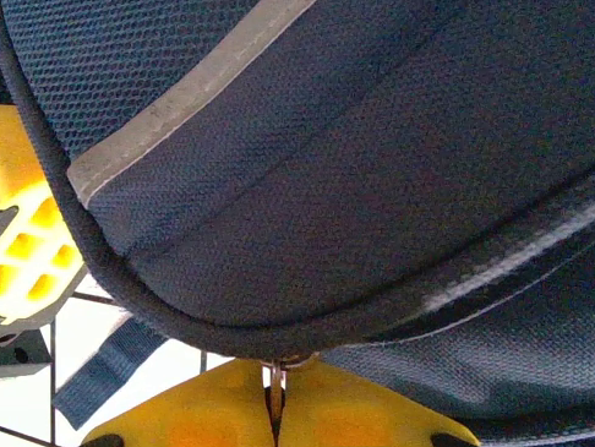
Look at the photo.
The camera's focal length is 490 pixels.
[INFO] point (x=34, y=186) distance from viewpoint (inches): 5
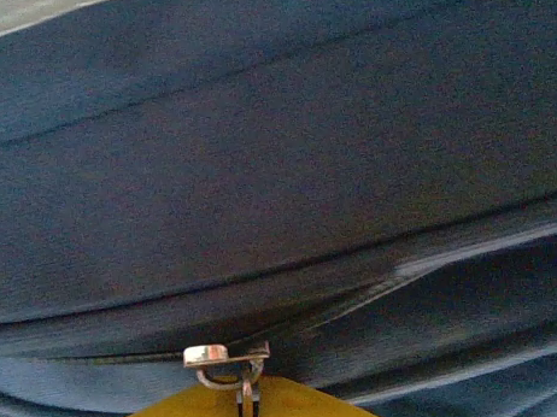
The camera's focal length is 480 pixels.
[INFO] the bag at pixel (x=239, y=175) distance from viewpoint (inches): 3
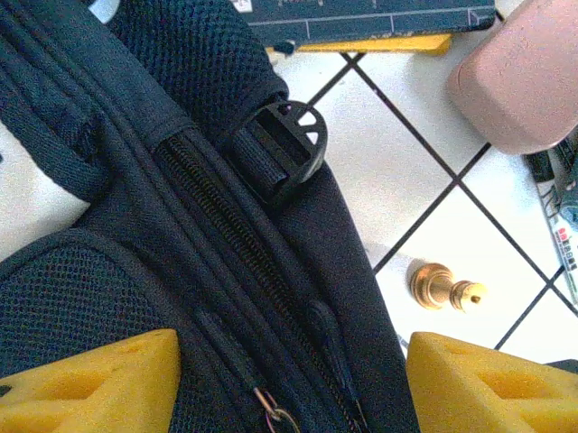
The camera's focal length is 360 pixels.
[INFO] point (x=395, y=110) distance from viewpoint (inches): 9
